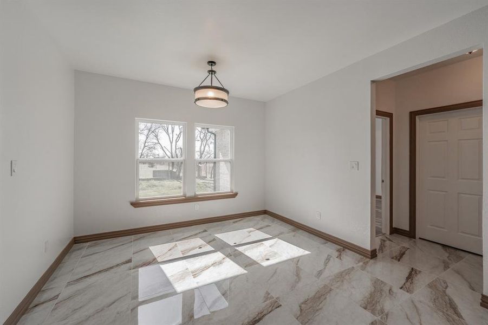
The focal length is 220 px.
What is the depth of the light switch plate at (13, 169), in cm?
175.0
